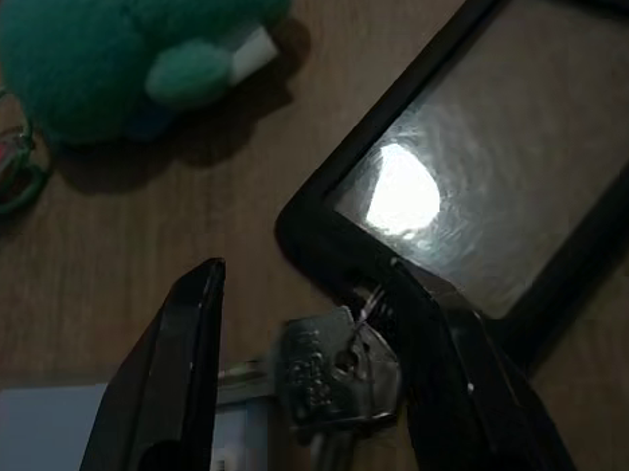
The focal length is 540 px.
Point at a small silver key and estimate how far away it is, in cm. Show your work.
Pixel: (338, 373)
Opposite edges: (327, 314), (345, 429)
Apparent size = √((345 - 327)² + (429 - 314)²) = 116 px
Real size ≈ 2.6 cm
Depth = focal length × real size / apparent size = 540 × 2.6 / 116 = 12.1 cm
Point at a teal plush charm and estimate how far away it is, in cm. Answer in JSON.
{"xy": [128, 27], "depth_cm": 15.7}
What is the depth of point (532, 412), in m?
0.069
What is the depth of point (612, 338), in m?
0.109
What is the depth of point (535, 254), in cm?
12.1
